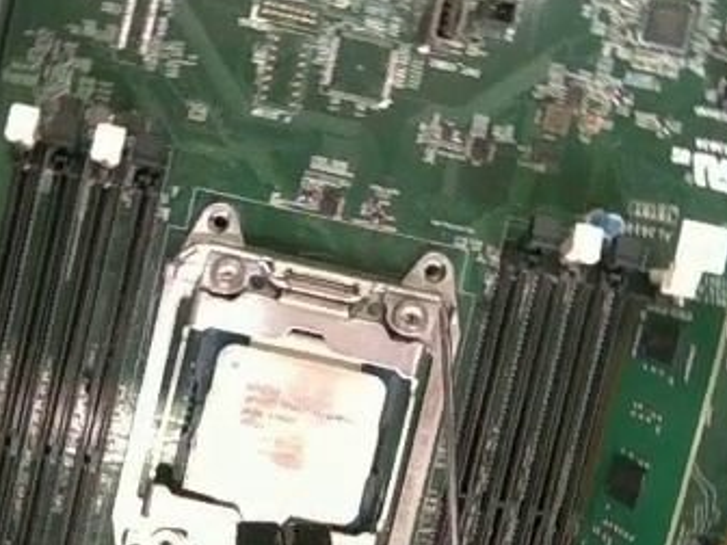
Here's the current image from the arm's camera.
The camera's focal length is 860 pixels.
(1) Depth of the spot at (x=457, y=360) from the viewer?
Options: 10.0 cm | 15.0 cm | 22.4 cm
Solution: 22.4 cm
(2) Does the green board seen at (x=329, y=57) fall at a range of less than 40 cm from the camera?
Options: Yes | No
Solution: Yes
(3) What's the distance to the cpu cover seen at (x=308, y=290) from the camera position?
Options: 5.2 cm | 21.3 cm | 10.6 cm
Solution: 21.3 cm
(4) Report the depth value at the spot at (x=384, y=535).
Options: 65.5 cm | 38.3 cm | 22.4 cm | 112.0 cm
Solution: 22.4 cm
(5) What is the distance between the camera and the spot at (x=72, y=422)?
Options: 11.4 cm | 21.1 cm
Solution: 21.1 cm
